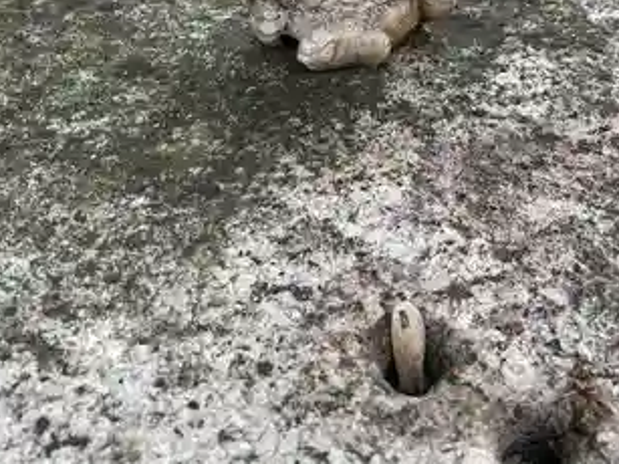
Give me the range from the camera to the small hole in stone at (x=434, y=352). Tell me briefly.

Estimated at 15.5 in.

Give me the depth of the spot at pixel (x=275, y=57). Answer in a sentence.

It's about 18.8 in away.

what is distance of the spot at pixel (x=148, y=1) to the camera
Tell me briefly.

Somewhere near 19.8 in.

